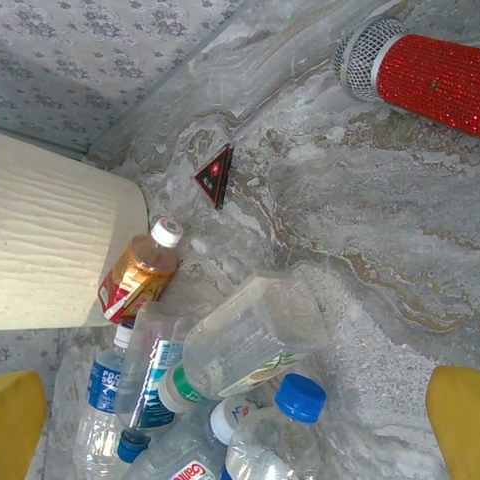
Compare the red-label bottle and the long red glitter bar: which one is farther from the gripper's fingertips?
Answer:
red-label bottle
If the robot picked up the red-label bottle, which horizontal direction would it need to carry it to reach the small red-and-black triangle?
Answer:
right
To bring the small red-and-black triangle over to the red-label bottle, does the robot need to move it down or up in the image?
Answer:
down
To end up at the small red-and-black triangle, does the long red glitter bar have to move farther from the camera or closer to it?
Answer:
farther
